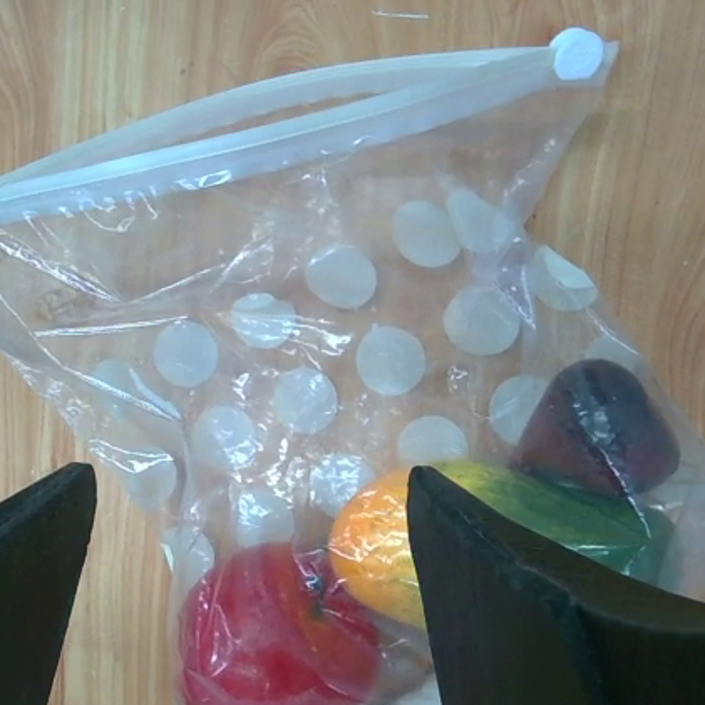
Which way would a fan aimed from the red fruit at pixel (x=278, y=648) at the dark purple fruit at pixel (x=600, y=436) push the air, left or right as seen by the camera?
right
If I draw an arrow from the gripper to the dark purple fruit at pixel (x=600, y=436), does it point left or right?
right
